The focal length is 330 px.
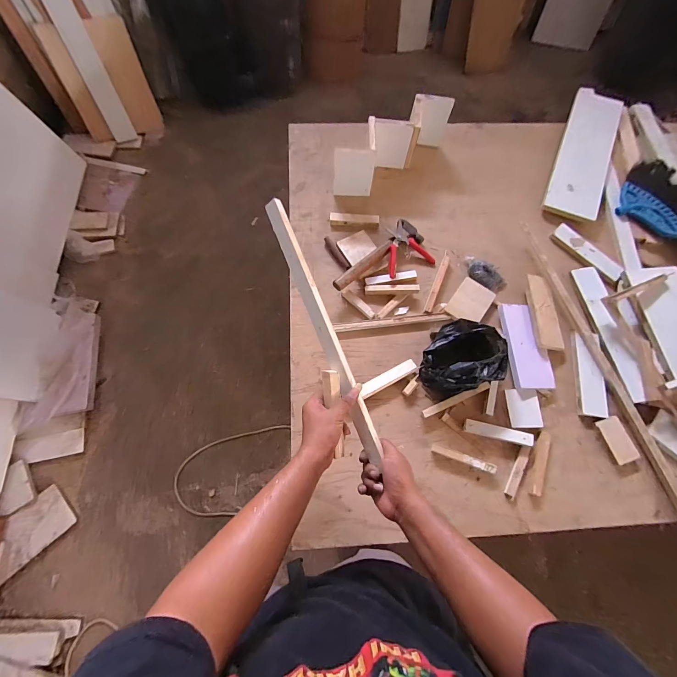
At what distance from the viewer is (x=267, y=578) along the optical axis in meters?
0.37

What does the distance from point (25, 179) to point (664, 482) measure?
7.993 ft

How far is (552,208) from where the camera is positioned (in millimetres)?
950

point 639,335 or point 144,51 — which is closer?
point 639,335

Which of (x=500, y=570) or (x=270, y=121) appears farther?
(x=270, y=121)

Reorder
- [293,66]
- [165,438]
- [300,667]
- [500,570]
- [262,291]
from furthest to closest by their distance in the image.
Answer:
[293,66] > [262,291] > [165,438] > [500,570] > [300,667]

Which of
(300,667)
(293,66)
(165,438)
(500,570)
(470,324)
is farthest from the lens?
(293,66)

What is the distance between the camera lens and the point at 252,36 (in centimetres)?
178.1

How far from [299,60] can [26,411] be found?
2217 millimetres

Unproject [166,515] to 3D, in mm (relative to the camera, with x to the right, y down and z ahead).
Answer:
(-671, 690, 1272)

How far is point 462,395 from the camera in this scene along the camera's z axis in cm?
76.6

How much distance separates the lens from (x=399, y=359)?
2.675 feet

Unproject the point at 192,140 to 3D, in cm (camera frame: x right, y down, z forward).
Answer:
(-89.8, -122.0, 200.8)

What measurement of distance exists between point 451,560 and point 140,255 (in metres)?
1.79

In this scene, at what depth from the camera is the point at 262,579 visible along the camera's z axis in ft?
1.20

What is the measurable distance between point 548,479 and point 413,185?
0.84 metres

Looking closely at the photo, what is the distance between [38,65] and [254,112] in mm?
1020

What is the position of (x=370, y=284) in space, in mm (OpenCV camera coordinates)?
(85, -142, 854)

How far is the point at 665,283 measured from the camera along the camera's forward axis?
82.4 cm

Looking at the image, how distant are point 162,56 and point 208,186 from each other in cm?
64.6

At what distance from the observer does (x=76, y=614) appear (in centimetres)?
111.3

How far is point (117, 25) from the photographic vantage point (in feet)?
4.97
